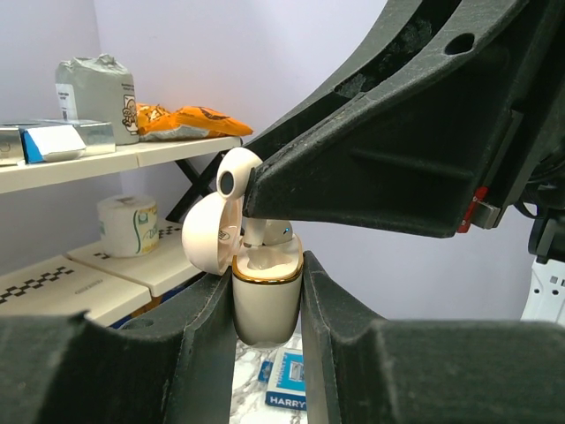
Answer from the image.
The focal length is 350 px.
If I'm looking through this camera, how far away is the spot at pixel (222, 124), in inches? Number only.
23.5

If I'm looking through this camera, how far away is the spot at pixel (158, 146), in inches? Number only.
20.7

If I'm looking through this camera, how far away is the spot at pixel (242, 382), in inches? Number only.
25.3

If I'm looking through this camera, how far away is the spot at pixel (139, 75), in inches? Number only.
29.2

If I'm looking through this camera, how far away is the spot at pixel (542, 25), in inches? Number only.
4.1

